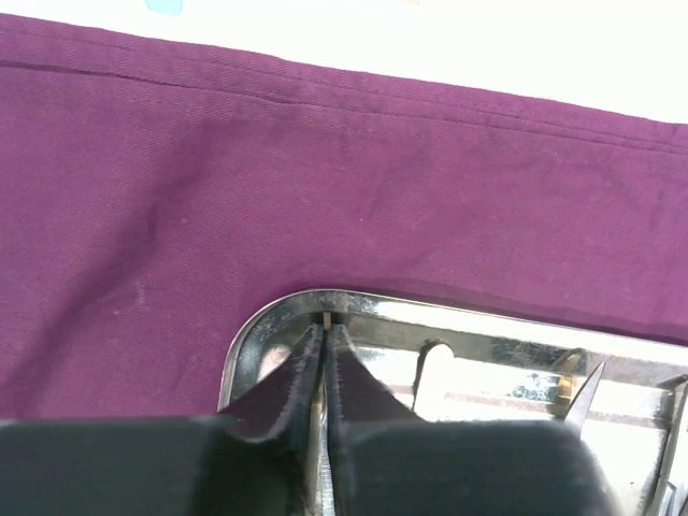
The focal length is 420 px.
(1) How far from the camera would you say the point at (417, 410) is?
Solution: about 15.8cm
(2) What's the depth of the point at (195, 140) in this frame?
Solution: about 13.4cm
(3) Estimate the distance between the camera and the point at (241, 372).
Solution: about 14.8cm
(4) What's the length of the vector from the point at (241, 372) to the point at (614, 158)?
Solution: about 15.2cm
